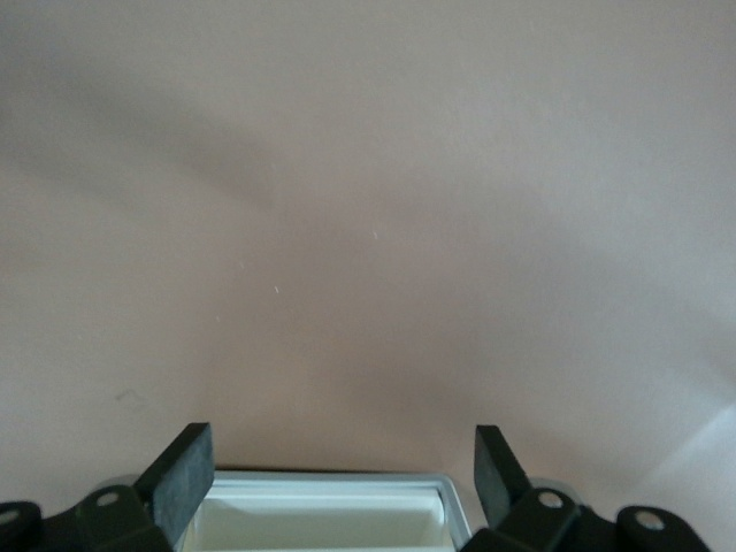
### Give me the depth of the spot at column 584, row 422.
0.485 meters.

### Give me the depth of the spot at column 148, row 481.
0.116 meters.

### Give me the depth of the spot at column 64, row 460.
0.442 meters.

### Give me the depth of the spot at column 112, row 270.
0.359 meters.

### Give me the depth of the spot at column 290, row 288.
0.380 meters.

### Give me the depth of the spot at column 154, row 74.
0.299 meters.

